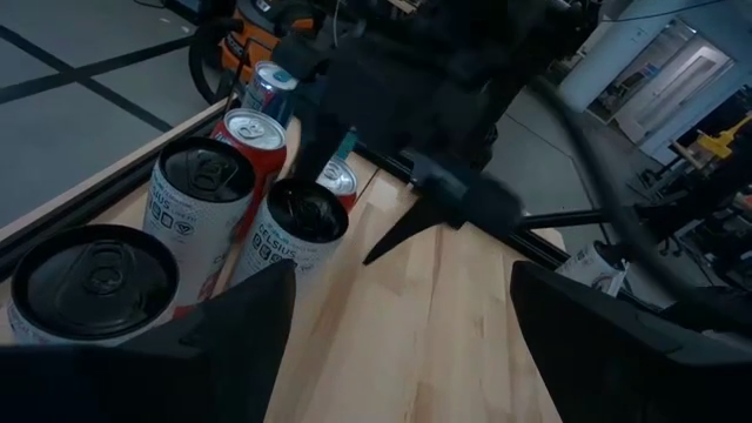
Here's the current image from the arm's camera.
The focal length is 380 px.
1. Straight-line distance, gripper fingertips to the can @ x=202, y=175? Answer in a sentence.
The can @ x=202, y=175 is located 16.1 cm from the end effector's fingertips.
